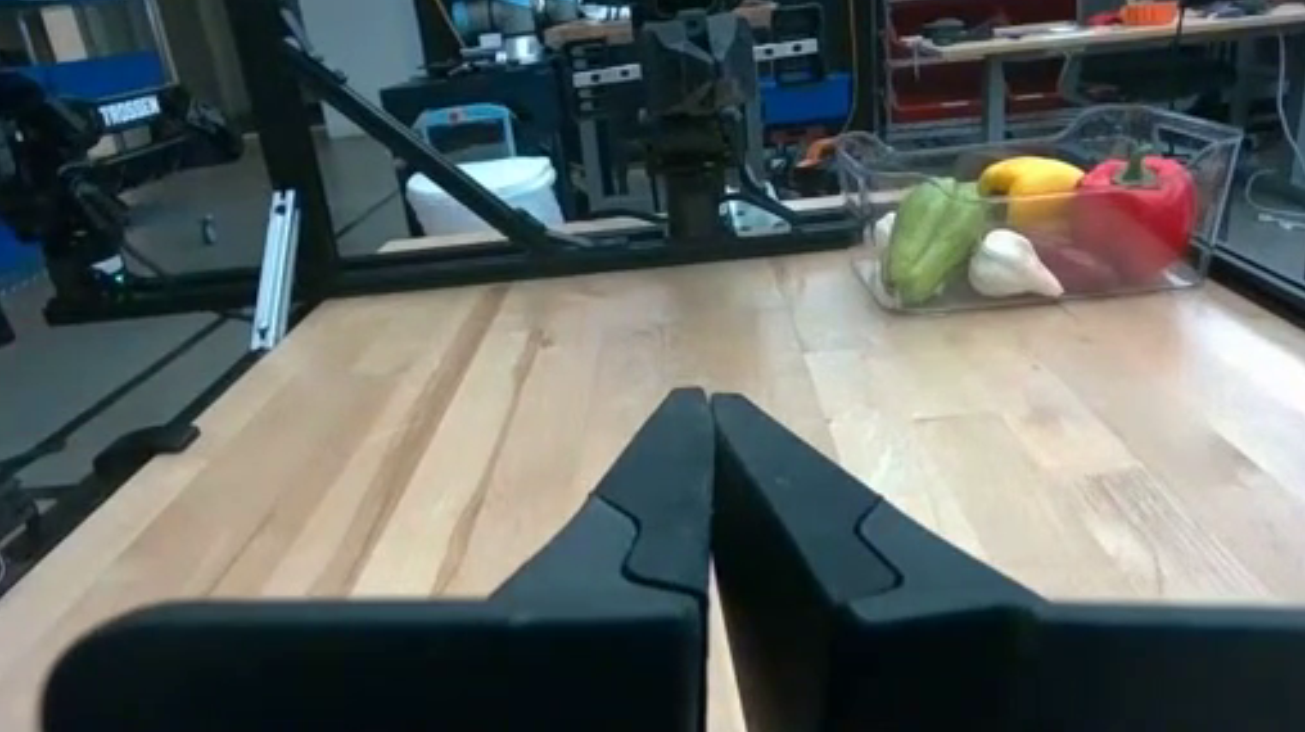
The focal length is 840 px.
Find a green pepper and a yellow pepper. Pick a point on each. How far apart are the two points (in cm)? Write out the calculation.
Green pepper: at (936, 235), depth ~ 59.3 cm
Yellow pepper: at (1033, 178), depth ~ 64.2 cm
Difference in the image plane ~ 10.4 cm
Depth difference = 64.2 - 59.3 = 4.9 cm
Distance = sqrt(difference in the image plane**2 + depth difference**2) = sqrt(10.4**2 + 4.9**2) = 11.5 cm
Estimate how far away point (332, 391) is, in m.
0.590
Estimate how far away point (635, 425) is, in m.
0.495
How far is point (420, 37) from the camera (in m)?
4.583
